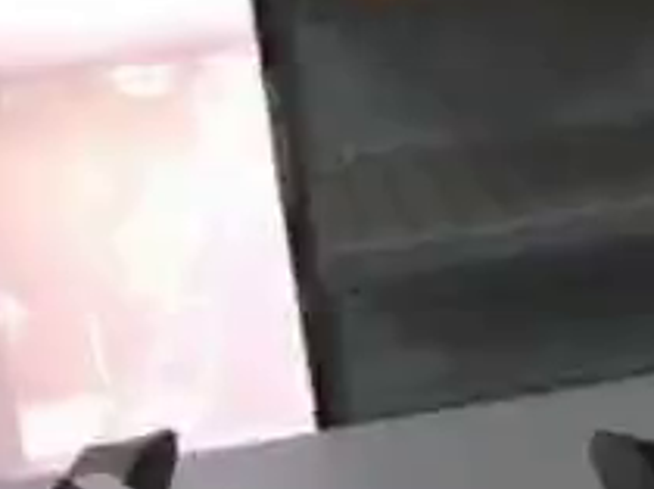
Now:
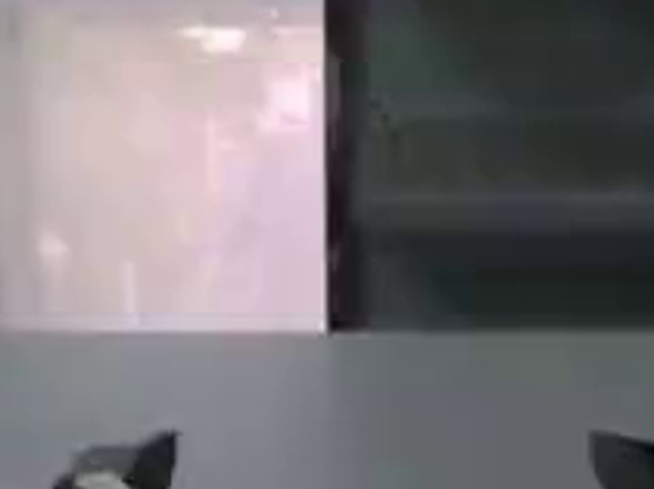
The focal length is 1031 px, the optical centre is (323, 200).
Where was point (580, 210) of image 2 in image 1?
[548, 229]
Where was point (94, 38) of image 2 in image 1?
[24, 117]
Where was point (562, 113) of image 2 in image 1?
[509, 126]
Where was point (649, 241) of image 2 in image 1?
[615, 240]
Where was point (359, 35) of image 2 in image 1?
[295, 78]
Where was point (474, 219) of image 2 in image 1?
[444, 255]
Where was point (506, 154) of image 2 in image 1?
[462, 179]
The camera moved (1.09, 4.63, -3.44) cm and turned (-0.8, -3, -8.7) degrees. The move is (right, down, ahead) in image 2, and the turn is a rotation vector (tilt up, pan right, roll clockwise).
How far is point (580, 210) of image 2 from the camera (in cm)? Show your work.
Match in image 1: (548, 229)
Lens distortion: small
With the camera's turn undone = (548, 229) rotated by (0.8, 3, 8.7) degrees = (599, 253)
Shift in y = 253 - 210 = 43 px
Pixels from centre = 253 - 200 = 53 px
Depth = (focal length * move down - pixels from centre * move ahead) / shift = (1031 * 4.63 - 53 * (-3.44)) / 43 = (4773.53 - (-182.32)) / 43 = 4955.85 / 43 = 115.3 cm
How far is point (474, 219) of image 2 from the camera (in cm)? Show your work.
Match in image 1: (444, 255)
Lens distortion: small
With the camera's turn undone = (444, 255) rotated by (0.8, 3, 8.7) degrees = (490, 263)
Shift in y = 263 - 219 = 44 px
Pixels from centre = 263 - 200 = 63 px
Depth = (focal length * move down - pixels from centre * move ahead) / shift = (1031 * 4.63 - 63 * (-3.44)) / 44 = (4773.53 - (-216.72)) / 44 = 4990.25 / 44 = 113.4 cm
